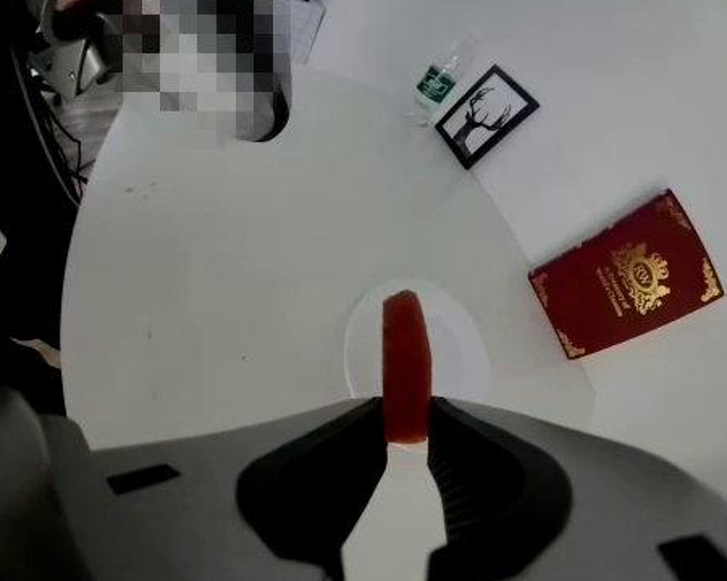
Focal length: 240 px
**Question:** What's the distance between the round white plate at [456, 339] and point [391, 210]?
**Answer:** 6.4 inches.

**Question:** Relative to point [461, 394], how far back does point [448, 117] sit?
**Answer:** 10.5 inches.

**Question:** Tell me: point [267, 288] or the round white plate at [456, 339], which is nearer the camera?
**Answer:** Point [267, 288].

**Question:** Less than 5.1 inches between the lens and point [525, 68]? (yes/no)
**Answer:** No.

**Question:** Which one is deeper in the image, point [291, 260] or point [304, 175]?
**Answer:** Point [304, 175].

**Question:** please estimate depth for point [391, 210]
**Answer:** 10.8 inches.

